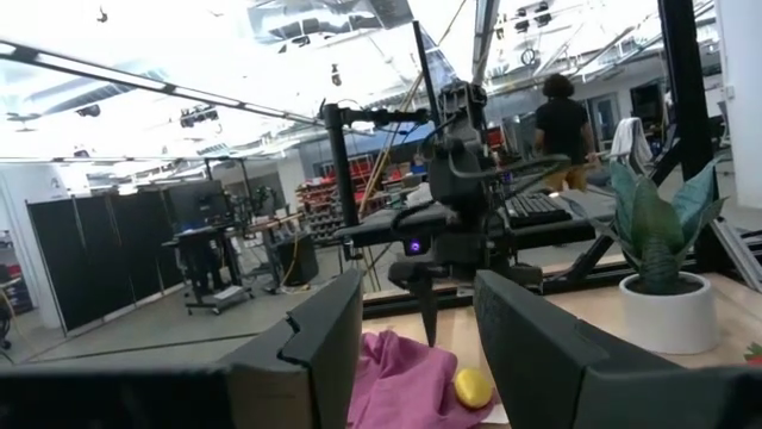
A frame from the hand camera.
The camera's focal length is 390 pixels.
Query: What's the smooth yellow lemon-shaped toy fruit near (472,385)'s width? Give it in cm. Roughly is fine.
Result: 4
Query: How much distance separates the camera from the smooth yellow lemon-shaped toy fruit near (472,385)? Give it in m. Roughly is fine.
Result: 0.42
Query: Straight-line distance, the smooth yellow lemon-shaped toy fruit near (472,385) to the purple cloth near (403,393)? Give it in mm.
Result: 92
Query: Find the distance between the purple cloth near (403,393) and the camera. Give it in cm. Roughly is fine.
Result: 46
